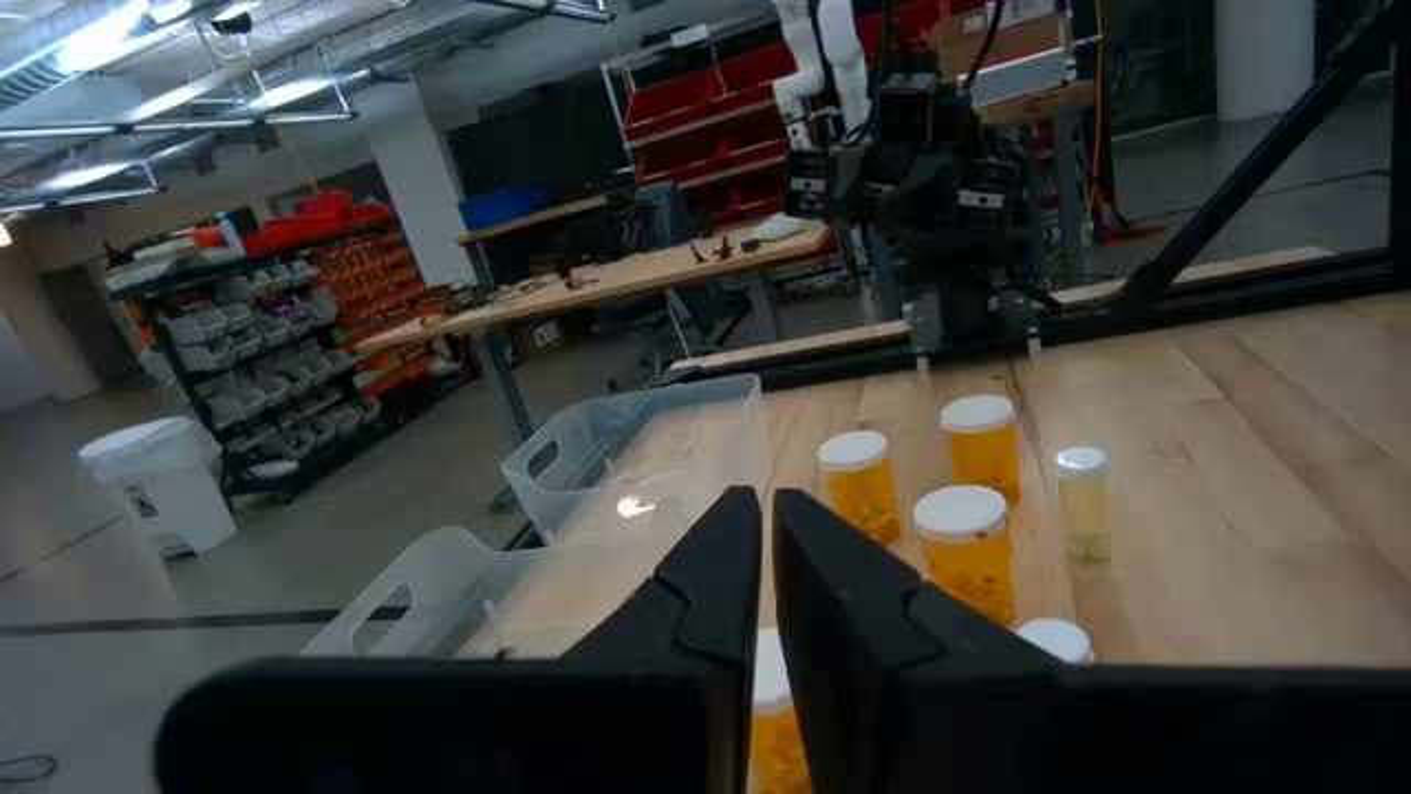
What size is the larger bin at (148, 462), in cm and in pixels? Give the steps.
Physical size ~ 63.1 cm
Edges: (130, 429), (220, 540)
Apparent size = sqrt((220 - 130)**2 + (540 - 429)**2) = 143 px
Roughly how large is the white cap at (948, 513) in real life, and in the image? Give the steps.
Physical size ~ 4.5 cm
Edges: (913, 513), (1006, 513)
Apparent size = 1006 - 913 = 93 px
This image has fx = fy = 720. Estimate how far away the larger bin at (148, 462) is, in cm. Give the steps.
Depth = focal length * physical size / apparent size = 720 * 63.1 / 143 = 317.7 cm
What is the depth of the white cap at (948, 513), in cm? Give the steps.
Depth = focal length * physical size / apparent size = 720 * 4.5 / 93 = 34.8 cm
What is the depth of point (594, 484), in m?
0.685
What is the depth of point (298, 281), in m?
3.963
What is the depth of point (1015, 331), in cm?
70.0
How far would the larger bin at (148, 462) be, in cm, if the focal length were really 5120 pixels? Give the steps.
Depth = focal length * physical size / apparent size = 5120 * 63.1 / 143 = 2259.2 cm
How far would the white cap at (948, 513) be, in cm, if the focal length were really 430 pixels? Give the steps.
Depth = focal length * physical size / apparent size = 430 * 4.5 / 93 = 20.8 cm
